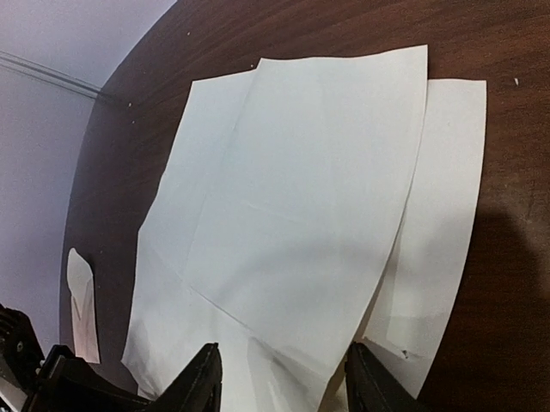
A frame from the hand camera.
(1) Guess how far point (335,171) is from the lens. Tell me briefly.
Solution: I'd estimate 11.6 cm.
(2) Which is the more faraway one, point (82,249) or point (135,277)? Tell me briefly.
Solution: That would be point (82,249).
(3) How far is point (185,302) from me, looking through this camera? Tell me briefly.
Solution: About 16.5 cm.
(4) I'm wondering how far point (454,282) is from point (126,27). Tell me briefly.
Solution: Approximately 60.8 cm.
(5) What's the range from the camera to point (126,27)? Tell me briefly.
Solution: Somewhere near 42.9 cm.
(6) Can you tell how far point (496,268) is from the camera? Tell me briefly.
Solution: The depth is 7.1 cm.
